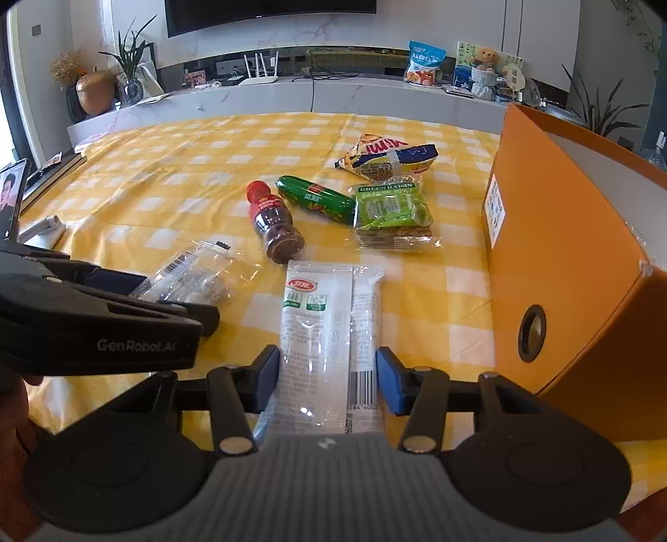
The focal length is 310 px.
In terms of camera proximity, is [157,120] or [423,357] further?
[157,120]

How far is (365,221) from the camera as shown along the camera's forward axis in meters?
0.23

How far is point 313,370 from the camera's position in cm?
13.5

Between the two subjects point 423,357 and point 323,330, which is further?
point 423,357

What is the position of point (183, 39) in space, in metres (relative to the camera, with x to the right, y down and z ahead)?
(-0.907, -1.499, 1.338)

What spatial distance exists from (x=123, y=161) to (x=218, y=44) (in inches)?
61.92

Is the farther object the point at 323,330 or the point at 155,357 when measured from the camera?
the point at 323,330

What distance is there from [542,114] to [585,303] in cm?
20.0

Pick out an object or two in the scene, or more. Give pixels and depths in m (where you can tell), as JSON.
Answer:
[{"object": "white snack packet", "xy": [321, 333], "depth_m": 0.147}, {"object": "open orange box", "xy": [575, 267], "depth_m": 0.092}, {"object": "phone", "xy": [13, 195]}, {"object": "white counter", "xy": [333, 96], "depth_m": 1.348}]

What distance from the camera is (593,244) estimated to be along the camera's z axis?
0.08m

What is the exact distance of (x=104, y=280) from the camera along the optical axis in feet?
0.51

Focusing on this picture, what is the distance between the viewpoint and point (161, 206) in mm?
295

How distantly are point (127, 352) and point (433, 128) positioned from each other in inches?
21.03

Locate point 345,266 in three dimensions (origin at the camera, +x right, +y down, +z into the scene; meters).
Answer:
(0.009, -0.009, 0.176)

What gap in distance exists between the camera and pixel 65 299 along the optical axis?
2.97 inches

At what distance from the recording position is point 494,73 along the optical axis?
1180 millimetres

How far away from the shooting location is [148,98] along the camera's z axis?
1469 mm

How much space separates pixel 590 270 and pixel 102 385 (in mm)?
256
